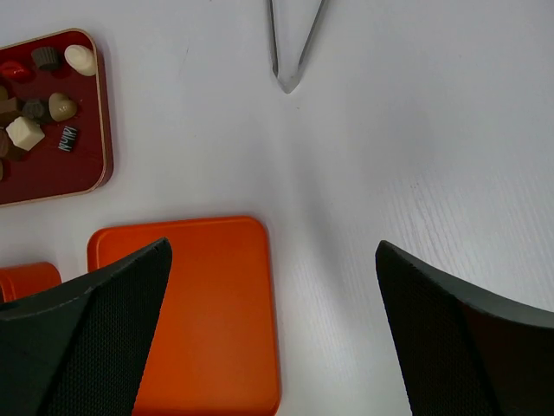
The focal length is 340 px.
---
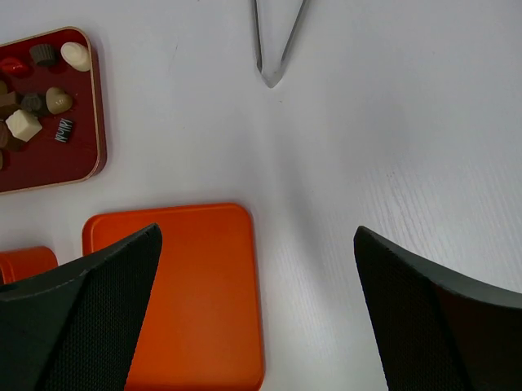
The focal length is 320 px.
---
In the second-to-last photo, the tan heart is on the left.
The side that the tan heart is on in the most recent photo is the left.
